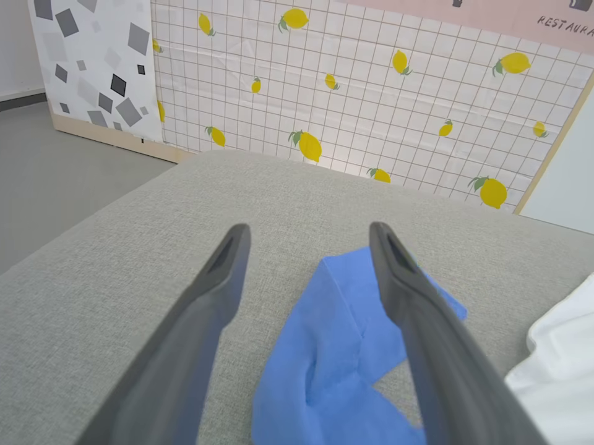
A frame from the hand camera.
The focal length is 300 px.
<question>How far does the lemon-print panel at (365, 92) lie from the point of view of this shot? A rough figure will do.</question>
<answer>865 millimetres</answer>
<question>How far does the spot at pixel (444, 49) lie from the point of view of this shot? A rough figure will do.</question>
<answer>764 millimetres</answer>
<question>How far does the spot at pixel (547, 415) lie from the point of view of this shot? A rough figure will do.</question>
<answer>195 millimetres</answer>
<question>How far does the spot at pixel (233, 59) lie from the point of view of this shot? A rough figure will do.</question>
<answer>910 millimetres</answer>
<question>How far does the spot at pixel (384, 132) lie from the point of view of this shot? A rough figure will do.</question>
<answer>910 millimetres</answer>
